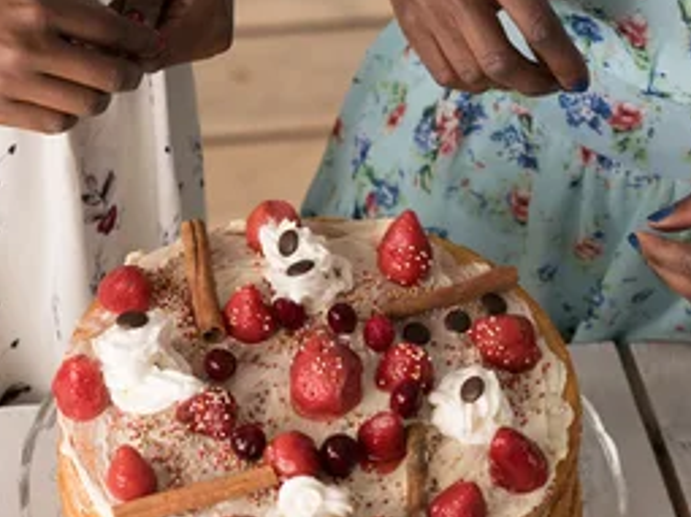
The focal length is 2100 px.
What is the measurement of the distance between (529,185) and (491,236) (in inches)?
2.4

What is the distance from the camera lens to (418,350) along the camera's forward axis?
1336mm

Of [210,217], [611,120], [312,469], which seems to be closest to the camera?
[312,469]

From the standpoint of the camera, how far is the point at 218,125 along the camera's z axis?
3.08 meters

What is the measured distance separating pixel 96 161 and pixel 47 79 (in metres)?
0.34

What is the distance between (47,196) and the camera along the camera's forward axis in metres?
1.66

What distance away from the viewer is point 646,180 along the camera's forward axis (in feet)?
5.66

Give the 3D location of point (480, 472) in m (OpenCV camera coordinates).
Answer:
(0.08, 0.13, 1.30)

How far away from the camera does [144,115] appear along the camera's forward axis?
1704 mm

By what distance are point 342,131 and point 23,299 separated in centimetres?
36

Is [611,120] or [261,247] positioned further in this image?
[611,120]

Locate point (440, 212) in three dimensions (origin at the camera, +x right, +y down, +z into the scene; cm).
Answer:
(8, -4, 180)

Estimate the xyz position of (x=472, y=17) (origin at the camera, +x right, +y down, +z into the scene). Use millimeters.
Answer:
(88, -167, 1458)

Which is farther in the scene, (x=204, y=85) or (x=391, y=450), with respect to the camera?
(x=204, y=85)

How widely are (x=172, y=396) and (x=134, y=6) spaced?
36cm

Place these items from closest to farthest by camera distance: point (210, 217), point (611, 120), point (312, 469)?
point (312, 469) → point (611, 120) → point (210, 217)

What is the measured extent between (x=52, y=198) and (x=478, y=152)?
36cm

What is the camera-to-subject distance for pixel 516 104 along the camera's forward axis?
173cm

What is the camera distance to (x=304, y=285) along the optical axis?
4.54 feet

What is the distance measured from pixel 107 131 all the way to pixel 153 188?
80 millimetres

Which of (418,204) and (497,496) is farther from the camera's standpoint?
(418,204)

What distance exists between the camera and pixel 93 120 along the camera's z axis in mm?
1672

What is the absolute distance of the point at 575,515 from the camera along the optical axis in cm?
138
